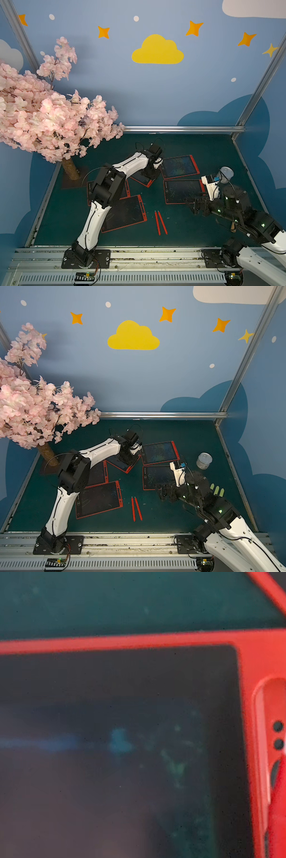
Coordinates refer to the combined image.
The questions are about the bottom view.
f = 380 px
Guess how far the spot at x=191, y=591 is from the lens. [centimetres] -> 8.3 cm
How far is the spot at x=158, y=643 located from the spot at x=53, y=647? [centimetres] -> 2.1 cm
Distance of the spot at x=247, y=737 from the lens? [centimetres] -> 8.2 cm
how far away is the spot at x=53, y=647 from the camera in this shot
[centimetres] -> 9.1 cm
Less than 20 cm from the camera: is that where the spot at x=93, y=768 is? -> yes
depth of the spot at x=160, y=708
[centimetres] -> 8.7 cm
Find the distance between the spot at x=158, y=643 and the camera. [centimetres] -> 8.5 cm
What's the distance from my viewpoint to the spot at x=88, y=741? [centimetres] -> 9.1 cm
